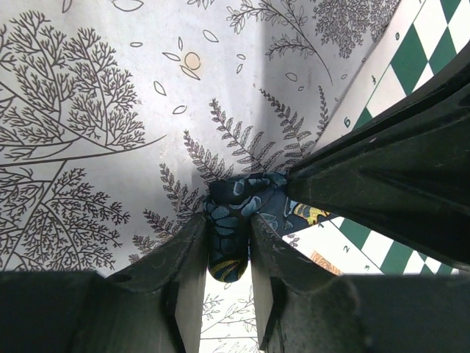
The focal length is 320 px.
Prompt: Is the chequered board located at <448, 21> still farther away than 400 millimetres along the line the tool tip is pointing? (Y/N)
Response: N

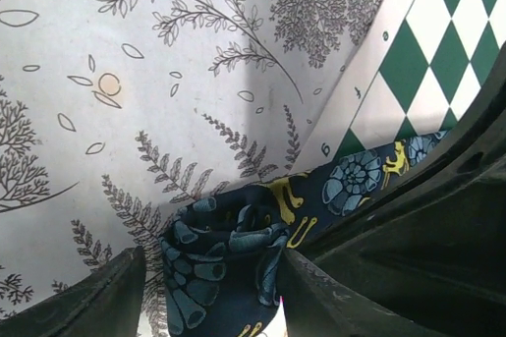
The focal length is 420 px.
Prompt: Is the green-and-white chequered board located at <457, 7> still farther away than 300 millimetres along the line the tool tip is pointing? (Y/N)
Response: N

